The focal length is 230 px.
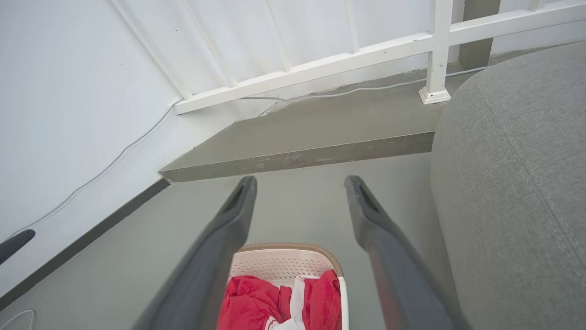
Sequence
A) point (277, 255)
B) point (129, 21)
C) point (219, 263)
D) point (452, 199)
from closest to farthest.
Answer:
point (219, 263)
point (452, 199)
point (277, 255)
point (129, 21)

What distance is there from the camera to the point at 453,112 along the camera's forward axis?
1.005ft

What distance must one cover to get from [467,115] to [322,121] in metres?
0.50

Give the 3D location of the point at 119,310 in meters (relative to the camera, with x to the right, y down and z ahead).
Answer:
(-0.490, 0.411, 0.602)

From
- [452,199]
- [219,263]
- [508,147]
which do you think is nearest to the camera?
[219,263]

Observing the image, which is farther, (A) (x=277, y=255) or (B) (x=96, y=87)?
(B) (x=96, y=87)

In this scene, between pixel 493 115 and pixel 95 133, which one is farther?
pixel 95 133

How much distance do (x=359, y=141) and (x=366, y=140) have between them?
2.0cm

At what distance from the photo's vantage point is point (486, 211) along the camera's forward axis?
0.707 feet

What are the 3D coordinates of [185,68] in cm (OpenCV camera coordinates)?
(-38.0, -34.0, 77.8)

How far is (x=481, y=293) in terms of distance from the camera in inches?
8.61

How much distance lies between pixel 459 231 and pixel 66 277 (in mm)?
1184

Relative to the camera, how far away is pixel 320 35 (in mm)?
788

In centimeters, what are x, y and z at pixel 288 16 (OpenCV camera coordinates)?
(-1.8, -51.3, 76.6)

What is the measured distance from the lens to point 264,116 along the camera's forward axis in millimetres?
919

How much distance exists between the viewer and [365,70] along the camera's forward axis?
0.81 metres

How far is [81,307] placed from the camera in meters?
0.65

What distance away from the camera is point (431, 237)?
0.46 metres

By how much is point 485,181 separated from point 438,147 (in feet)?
0.47

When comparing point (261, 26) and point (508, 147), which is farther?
point (261, 26)

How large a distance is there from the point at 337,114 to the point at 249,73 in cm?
42.2

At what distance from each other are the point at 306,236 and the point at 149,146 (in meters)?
0.68

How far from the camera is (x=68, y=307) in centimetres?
66.4
